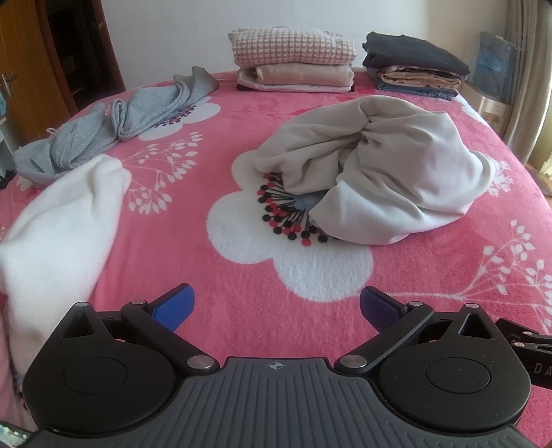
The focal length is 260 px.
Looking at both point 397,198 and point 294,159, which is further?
point 294,159

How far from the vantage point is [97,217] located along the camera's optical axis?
0.273 m

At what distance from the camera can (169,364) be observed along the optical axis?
0.059m

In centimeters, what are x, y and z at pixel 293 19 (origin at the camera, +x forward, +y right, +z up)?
(109.7, 9.0, 115.5)

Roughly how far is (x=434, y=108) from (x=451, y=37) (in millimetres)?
1176

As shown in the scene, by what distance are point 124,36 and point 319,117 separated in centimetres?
180.8

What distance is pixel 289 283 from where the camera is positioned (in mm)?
247

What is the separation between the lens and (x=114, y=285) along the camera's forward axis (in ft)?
0.810

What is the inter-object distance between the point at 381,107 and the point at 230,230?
223 millimetres

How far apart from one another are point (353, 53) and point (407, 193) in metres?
0.417

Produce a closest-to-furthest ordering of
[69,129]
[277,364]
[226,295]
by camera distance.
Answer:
[277,364] → [226,295] → [69,129]

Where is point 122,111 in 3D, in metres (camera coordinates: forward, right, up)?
(0.468, -0.350, 0.260)

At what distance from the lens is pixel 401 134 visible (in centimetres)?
23.4

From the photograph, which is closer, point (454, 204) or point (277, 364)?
point (277, 364)

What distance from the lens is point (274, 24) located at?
1135 millimetres

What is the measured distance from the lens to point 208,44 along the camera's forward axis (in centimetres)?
125.1

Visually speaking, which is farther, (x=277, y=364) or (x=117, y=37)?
(x=117, y=37)

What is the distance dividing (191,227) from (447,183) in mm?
299

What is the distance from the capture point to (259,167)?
1.105 feet

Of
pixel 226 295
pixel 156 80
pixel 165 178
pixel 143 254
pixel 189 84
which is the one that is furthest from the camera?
pixel 156 80

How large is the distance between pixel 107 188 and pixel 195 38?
1.450 m

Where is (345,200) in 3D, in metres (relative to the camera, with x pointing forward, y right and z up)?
(0.246, 0.066, 0.026)

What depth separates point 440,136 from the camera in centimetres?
21.7
